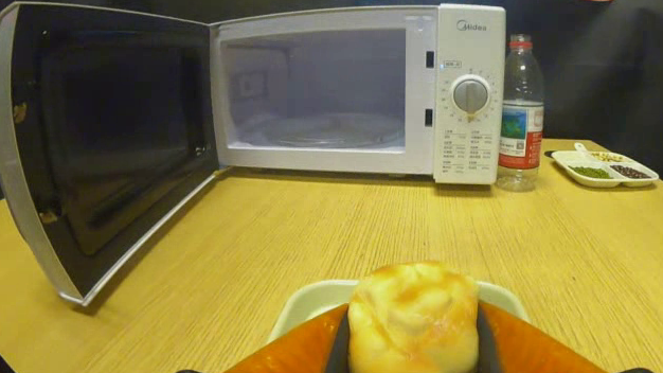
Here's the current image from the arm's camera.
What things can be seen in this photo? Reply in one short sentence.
There is a microwave, a plastic bottle, a divided dish, a bun and a pale dish on a wooden table.
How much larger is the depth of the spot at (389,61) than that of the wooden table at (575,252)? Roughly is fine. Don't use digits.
fourteen centimetres
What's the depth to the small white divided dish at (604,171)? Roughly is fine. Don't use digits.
forty centimetres
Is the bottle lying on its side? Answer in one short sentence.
No, the bottle is standing upright.
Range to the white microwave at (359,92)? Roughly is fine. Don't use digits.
forty-three centimetres
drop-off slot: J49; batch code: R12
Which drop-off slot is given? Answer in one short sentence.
The drop-off slot is J49.
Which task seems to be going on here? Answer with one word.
Heating
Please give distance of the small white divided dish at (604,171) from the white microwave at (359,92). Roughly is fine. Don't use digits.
thirty-nine centimetres
